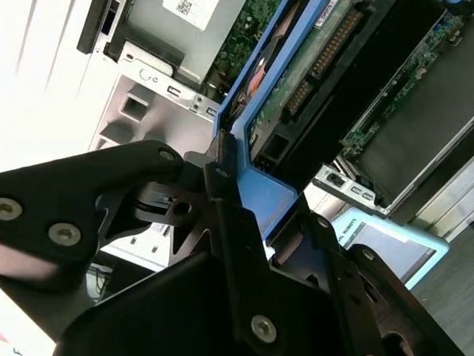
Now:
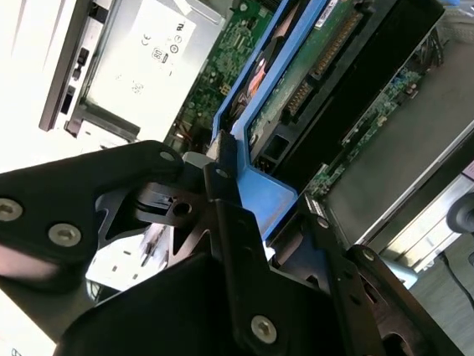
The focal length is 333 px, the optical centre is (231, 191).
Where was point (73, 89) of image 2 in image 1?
[116, 4]
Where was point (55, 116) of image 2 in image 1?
[95, 36]
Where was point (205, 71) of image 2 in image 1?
[239, 17]
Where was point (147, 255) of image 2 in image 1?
hidden
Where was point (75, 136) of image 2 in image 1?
[116, 60]
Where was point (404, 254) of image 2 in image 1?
[434, 223]
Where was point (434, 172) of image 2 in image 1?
out of view
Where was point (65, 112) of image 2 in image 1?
[106, 32]
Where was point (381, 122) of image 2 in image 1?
[420, 75]
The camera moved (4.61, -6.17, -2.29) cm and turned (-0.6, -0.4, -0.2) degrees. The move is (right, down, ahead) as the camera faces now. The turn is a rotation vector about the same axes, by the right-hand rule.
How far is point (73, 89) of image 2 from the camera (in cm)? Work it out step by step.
In image 1: (116, 4)
Lens distortion: small
Without the rotation = (116, 4) rotated by (0.6, 0.4, 0.2) degrees = (119, -1)
Parallax in y = -1 - 89 = -90 px
Pixels from centre = -1 - 191 = -192 px
Depth = (focal length * move down - pixels from centre * move ahead) / parallax = (333 * (-6.17) - (-192) * (-2.29)) / (-90) = (-2054.61 - 439.68) / (-90) = -2494.29 / (-90) = 27.7 cm
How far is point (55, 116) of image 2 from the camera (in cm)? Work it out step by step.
In image 1: (95, 36)
Lens distortion: small
Without the rotation = (95, 36) rotated by (0.6, 0.4, 0.2) degrees = (98, 32)
Parallax in y = 32 - 116 = -84 px
Pixels from centre = 32 - 191 = -159 px
Depth = (focal length * move down - pixels from centre * move ahead) / parallax = (333 * (-6.17) - (-159) * (-2.29)) / (-84) = (-2054.61 - 364.11) / (-84) = -2418.72 / (-84) = 28.8 cm
